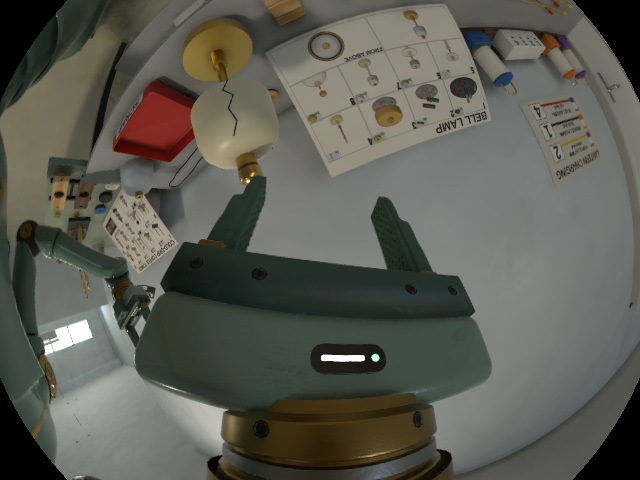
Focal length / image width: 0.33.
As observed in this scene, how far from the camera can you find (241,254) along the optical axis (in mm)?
64

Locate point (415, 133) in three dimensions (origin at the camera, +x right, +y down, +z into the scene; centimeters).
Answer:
(19.6, -21.8, 36.1)

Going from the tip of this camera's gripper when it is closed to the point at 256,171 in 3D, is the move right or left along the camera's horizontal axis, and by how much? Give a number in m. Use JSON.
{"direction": "left", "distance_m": 0.067}

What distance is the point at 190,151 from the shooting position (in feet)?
1.602

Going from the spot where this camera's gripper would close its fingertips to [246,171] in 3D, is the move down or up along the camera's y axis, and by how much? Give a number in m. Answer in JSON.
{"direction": "up", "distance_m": 0.040}

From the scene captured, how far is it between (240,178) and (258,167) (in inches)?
0.88

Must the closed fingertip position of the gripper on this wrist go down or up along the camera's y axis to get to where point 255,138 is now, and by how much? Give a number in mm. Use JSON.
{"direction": "up", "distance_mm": 74}

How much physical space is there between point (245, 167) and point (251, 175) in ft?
0.038

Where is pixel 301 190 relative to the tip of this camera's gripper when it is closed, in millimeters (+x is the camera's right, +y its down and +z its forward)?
(-48, -93, 365)

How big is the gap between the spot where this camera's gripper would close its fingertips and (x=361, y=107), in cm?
30.5

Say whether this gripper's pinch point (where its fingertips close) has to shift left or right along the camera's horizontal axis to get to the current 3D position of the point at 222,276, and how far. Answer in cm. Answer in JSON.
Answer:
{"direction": "left", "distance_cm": 3.0}

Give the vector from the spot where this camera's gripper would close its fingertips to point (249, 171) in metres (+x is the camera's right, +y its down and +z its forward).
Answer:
(-0.074, -0.040, 0.051)

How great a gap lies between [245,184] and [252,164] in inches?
0.89

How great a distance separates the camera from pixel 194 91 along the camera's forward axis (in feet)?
0.986

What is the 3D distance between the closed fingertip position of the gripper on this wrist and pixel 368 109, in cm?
30.7

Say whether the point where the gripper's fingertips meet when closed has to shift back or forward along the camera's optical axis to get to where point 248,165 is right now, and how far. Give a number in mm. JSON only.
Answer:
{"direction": "forward", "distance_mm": 52}

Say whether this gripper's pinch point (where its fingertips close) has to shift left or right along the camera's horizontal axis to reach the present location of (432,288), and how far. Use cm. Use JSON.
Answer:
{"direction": "right", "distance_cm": 4.0}

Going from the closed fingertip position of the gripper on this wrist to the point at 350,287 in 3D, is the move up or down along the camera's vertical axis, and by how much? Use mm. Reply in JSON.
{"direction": "down", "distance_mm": 46}

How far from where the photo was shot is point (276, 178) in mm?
531

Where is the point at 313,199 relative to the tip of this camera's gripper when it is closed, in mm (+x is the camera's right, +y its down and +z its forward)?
(-17, -68, 359)
